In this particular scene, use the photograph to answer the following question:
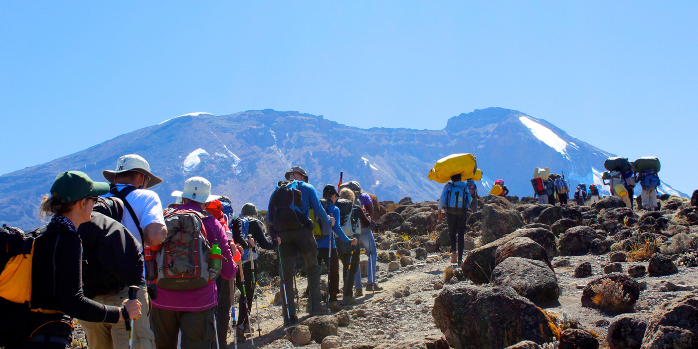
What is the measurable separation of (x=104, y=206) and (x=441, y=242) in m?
10.4

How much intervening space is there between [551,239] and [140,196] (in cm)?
683

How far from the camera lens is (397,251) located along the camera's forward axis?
12.6 meters

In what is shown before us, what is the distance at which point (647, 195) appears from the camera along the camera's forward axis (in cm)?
1491

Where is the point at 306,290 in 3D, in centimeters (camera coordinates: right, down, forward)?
(-71, 197, 801)

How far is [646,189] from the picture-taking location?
48.4 ft

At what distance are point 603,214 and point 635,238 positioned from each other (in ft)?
19.5

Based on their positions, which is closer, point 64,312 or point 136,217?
point 64,312

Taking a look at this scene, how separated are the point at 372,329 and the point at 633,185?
46.5ft

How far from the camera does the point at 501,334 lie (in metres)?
3.85

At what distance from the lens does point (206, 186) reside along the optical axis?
14.3 ft

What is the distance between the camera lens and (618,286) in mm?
4512

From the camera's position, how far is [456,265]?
8.53m

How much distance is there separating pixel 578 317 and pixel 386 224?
1430 centimetres

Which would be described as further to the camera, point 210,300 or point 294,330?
point 294,330

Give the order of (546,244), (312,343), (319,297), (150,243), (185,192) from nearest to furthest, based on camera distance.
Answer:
1. (150,243)
2. (185,192)
3. (312,343)
4. (319,297)
5. (546,244)

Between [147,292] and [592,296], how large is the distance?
4.13m

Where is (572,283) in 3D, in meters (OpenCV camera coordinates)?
(2.84, 1.39, 6.03)

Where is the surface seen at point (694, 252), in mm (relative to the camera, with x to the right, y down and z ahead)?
(4582, 1035, 6277)

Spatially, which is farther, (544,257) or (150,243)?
(544,257)

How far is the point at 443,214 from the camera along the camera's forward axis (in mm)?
16625

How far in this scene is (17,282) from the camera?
2.23 m

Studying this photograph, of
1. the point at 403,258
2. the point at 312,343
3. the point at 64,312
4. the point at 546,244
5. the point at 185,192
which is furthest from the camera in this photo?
the point at 403,258
